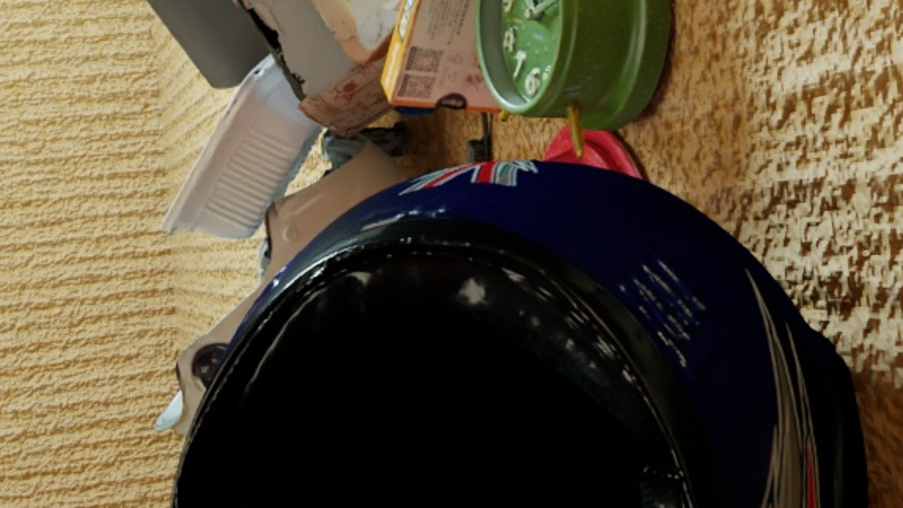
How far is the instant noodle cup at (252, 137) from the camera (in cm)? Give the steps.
Edges: (272, 56), (167, 234)
True span ≈ 15.1 cm
Apparent span = sqrt((272 - 167)^2 + (234 - 56)^2) = 207 px
Focal length ≈ 1440 px
Distance from the camera = focal length * true span / apparent span = 1440 * 15.1 / 207 = 105.0 cm
